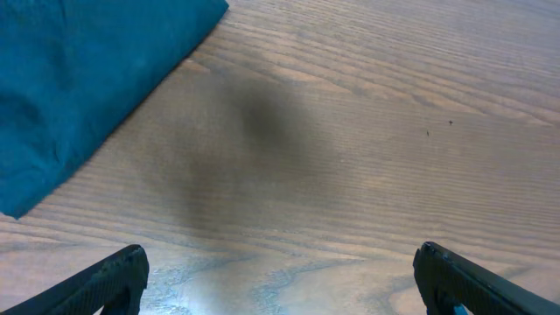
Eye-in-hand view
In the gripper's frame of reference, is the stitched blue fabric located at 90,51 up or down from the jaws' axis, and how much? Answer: 4.8 cm up
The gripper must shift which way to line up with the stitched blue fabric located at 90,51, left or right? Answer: left
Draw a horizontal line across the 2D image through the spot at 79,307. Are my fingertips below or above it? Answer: above
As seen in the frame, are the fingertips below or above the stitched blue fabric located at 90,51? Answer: below
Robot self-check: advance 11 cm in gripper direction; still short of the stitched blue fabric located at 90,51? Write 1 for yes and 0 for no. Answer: 1
